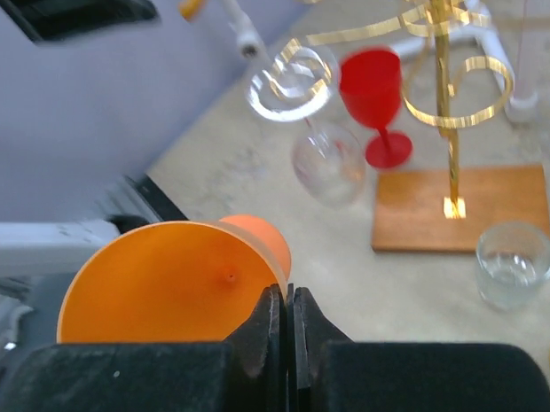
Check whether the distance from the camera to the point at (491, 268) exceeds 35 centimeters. yep
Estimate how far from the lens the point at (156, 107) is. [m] About 0.79 meters.
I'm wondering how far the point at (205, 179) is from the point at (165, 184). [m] approx 0.10 meters
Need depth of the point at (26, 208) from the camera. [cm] I'd say 73 centimeters.
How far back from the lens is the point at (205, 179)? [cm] It's 74 centimeters away.
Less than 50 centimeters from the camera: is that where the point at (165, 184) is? nope
